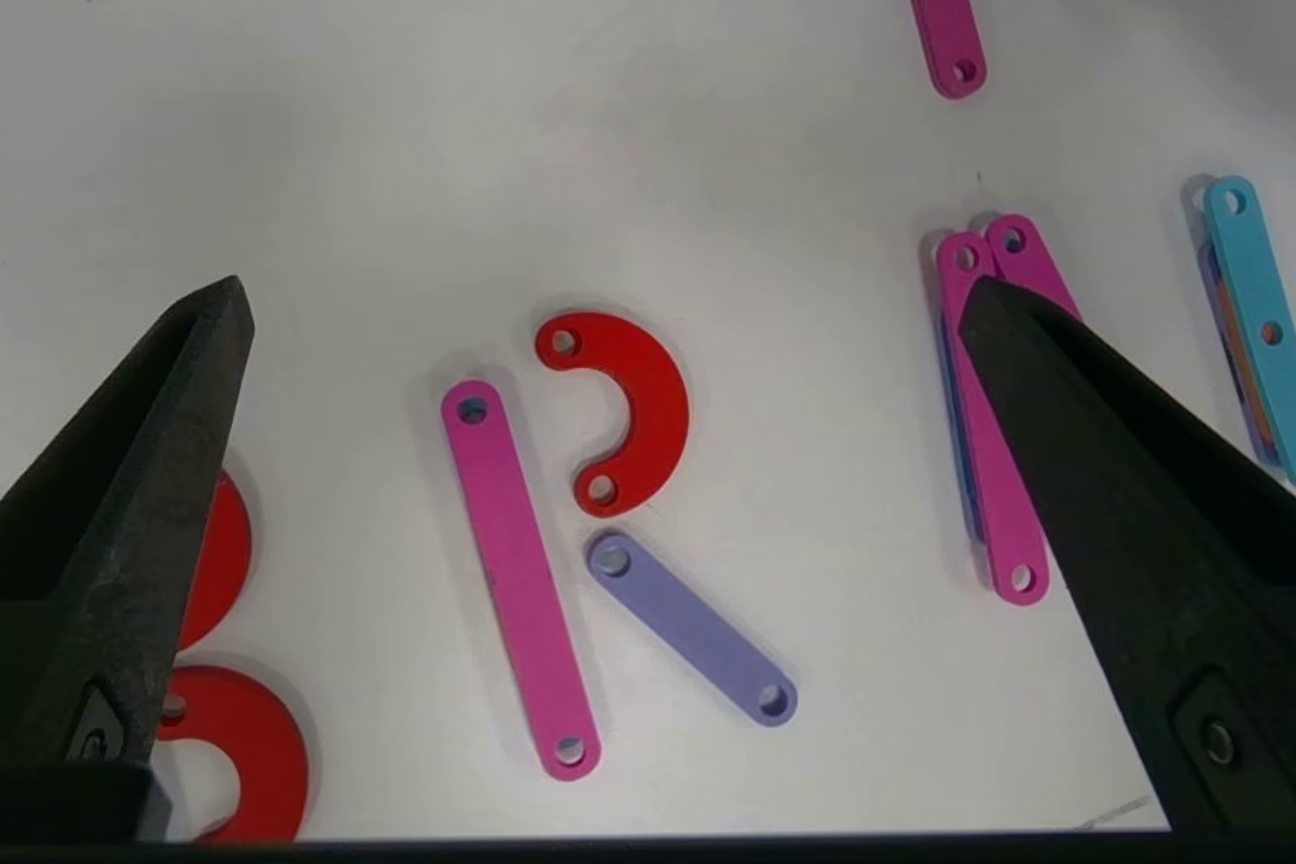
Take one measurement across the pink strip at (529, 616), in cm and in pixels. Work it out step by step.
Actual span ≈ 13.2 cm
Endpoints: (463, 383), (576, 778)
Apparent span = √((576 - 463)² + (778 - 383)²) = 411 px
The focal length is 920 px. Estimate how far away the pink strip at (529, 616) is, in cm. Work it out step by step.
Depth = focal length · actual span / apparent span = 920 · 13.2 / 411 = 29.5 cm
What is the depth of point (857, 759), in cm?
31.2
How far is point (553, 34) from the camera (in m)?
0.320
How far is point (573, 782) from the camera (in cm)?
29.9
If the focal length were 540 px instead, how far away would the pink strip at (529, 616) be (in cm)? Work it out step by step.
Depth = focal length · actual span / apparent span = 540 · 13.2 / 411 = 17.3 cm
